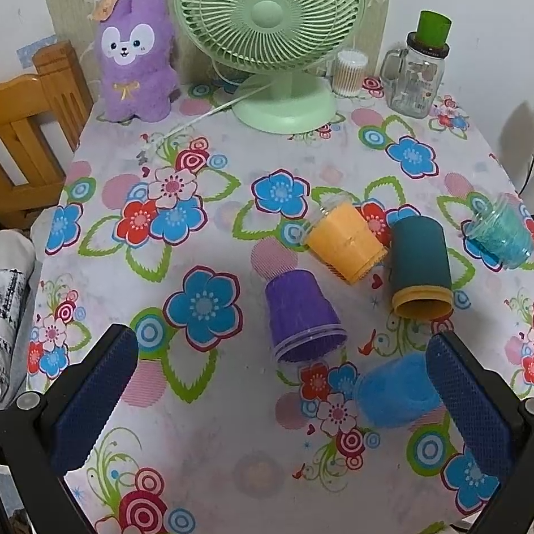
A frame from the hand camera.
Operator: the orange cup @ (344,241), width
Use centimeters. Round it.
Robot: I'd put it at 7 centimeters.
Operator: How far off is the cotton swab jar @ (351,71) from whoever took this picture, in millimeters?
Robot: The depth is 547 millimeters.
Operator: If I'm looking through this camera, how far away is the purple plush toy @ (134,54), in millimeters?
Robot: It's about 450 millimeters away.
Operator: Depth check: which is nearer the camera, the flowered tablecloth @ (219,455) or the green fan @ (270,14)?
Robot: The flowered tablecloth is closer to the camera.
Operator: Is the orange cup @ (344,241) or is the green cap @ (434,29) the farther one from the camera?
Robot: the green cap
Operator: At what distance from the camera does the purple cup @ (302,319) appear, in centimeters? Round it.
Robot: It's 29 centimeters away.
